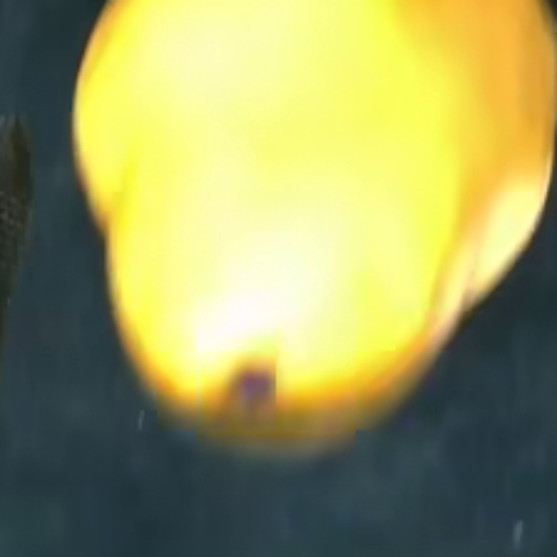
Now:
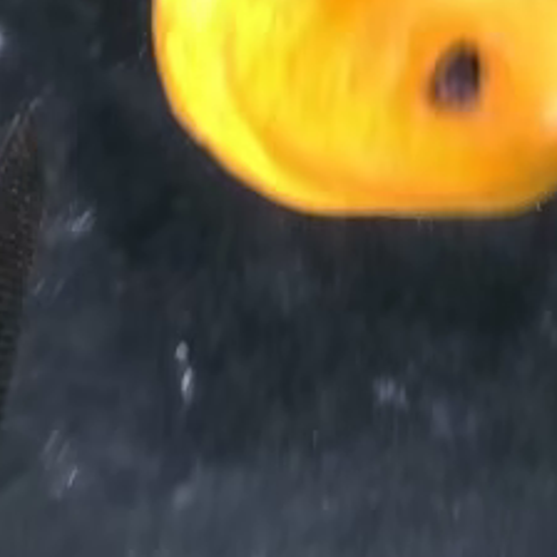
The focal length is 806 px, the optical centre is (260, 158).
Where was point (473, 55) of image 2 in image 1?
out of view
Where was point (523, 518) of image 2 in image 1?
out of view
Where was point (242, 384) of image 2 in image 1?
out of view
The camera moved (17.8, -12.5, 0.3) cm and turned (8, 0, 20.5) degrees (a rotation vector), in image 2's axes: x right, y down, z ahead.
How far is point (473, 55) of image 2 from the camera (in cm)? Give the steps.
Match in image 1: out of view, so can't triangulate
Depth by eye ≈ 8.6 cm
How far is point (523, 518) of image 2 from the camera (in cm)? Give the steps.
Match in image 1: out of view, so can't triangulate
Depth by eye ≈ 18.2 cm
